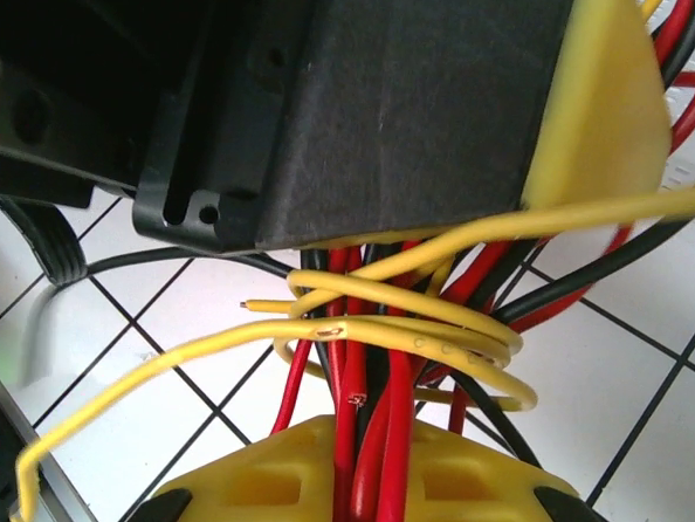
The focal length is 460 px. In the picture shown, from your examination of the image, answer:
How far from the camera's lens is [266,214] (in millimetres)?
66

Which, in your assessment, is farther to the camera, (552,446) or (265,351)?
(265,351)

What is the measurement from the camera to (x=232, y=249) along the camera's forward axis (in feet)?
0.226

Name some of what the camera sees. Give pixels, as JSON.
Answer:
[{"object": "yellow strand", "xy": [418, 335]}]

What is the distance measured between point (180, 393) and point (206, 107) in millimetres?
282

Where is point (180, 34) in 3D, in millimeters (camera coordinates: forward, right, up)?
(64, -23, 31)

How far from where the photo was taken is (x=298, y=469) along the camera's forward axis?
0.224 feet

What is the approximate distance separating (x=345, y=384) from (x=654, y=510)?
0.825 feet

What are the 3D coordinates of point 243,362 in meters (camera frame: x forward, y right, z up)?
(0.311, -0.070, -0.069)

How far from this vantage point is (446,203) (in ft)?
0.202

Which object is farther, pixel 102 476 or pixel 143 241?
pixel 143 241

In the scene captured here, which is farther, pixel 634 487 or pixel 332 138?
pixel 634 487

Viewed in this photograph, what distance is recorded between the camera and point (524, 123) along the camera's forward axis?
6.0cm

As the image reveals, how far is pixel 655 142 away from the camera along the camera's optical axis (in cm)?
7.9

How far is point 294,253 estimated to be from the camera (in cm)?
33.2

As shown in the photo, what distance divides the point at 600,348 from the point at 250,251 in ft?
0.868

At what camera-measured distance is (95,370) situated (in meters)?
0.331

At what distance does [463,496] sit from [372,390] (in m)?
0.021
